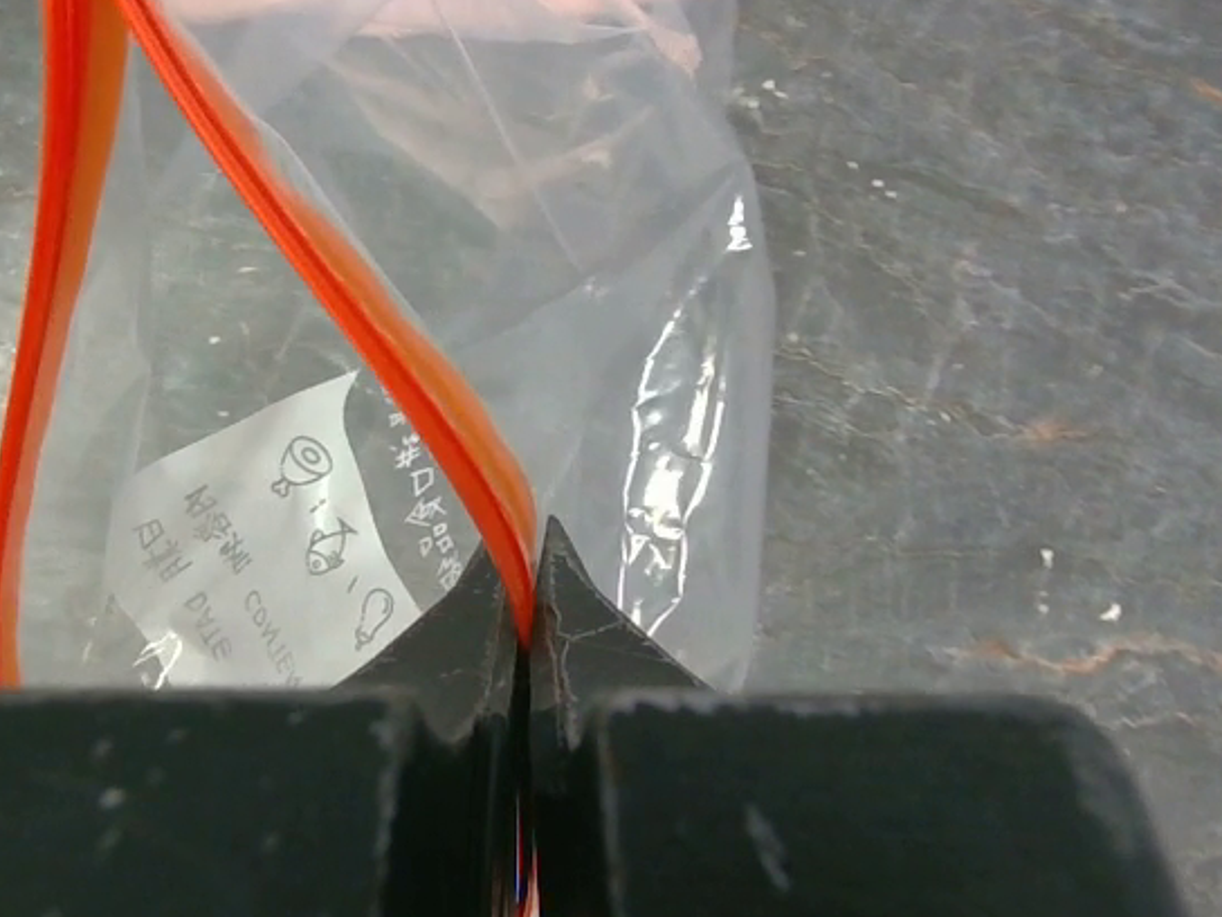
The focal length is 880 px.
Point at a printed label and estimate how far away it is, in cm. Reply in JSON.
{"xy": [250, 569], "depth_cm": 30.4}
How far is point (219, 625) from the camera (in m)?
0.30
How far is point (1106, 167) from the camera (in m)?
0.38
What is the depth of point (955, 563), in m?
0.38
